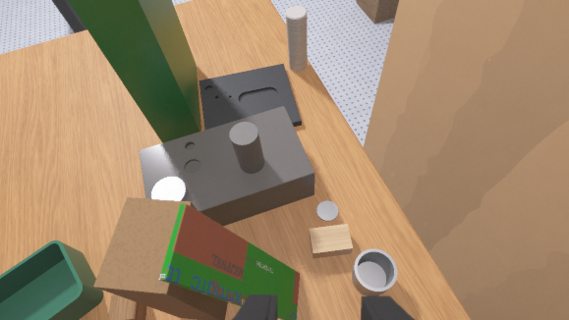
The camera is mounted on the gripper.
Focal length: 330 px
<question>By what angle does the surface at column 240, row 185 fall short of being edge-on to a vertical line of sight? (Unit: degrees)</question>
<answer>90</answer>
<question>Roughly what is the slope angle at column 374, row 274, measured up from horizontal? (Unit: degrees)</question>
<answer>0</answer>
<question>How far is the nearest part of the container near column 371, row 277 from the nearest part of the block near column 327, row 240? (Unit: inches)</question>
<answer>0.4</answer>
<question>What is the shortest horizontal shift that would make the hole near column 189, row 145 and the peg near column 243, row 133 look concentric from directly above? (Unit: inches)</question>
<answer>3.0</answer>
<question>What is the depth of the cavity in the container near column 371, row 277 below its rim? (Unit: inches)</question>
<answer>1.2</answer>
